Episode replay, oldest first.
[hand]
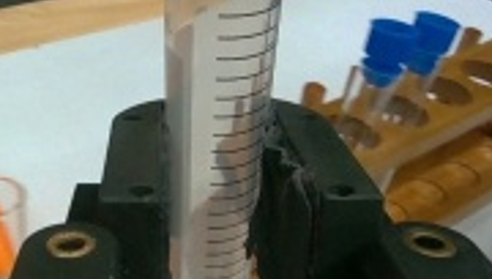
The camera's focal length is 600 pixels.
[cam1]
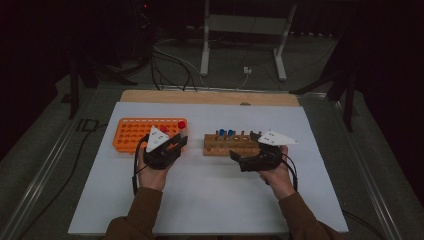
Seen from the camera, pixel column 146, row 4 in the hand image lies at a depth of 506 mm.
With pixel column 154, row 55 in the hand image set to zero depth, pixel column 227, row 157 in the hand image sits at -321 mm.
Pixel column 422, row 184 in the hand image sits 323 mm from the camera.
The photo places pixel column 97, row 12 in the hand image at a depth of 480 mm.
